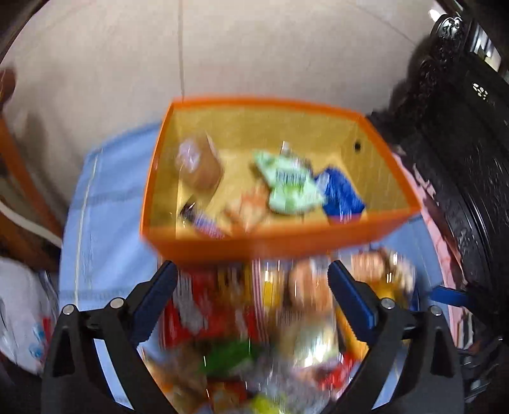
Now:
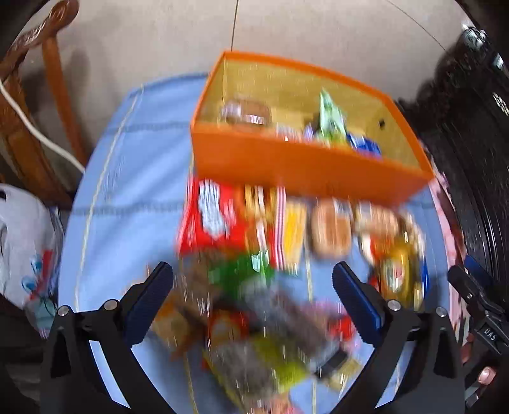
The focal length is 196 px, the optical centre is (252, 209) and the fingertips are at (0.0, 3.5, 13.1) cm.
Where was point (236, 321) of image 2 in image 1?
[233, 390]
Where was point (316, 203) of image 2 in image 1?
[292, 267]
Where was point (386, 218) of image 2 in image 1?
[369, 263]
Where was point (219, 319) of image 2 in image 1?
[216, 391]
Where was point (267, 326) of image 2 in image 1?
[259, 394]
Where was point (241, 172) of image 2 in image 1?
[211, 256]
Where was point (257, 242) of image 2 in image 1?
[236, 328]
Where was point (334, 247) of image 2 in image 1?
[314, 309]
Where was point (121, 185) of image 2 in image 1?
[98, 267]
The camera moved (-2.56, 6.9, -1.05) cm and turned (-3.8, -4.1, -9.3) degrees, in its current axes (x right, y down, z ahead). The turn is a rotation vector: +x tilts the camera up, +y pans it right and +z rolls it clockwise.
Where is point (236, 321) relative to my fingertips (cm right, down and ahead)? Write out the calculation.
Same point in image 1: (233, 390)
Lens distortion: too large to triangulate
Depth ≈ 17.1 cm
Right of the camera ≈ -1.6 cm
Down from the camera ≈ 11.0 cm
Offset = (right, down, depth) − fingertips = (-1.6, 11.0, 17.1) − (0.0, 3.5, 13.1) = (-1.6, 7.5, 4.0) cm
Between the fingers? no
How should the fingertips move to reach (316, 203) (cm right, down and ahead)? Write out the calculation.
Same point in image 1: (292, 267)
Lens distortion: small
Without the rotation = (292, 267) rotated by (3.8, 4.1, 9.3) degrees = (297, 261)
Disparity in y = 261 − 203 = 58 px
Pixels from centre = 261 − 209 = 52 px
Depth = (focal length × move down − pixels from centre × move ahead) / disparity = (196 × 6.9 − 52 × (-1.05)) / 58 = (1352.4 − (-54.6)) / 58 = 1407 / 58 = 24.3 cm
Right of the camera ≈ 8.2 cm
Down from the camera ≈ -0.7 cm
Offset = (right, down, depth) − fingertips = (8.2, -0.7, 24.3) − (0.0, 3.5, 13.1) = (8.2, -4.2, 11.2) cm
Between the fingers? no
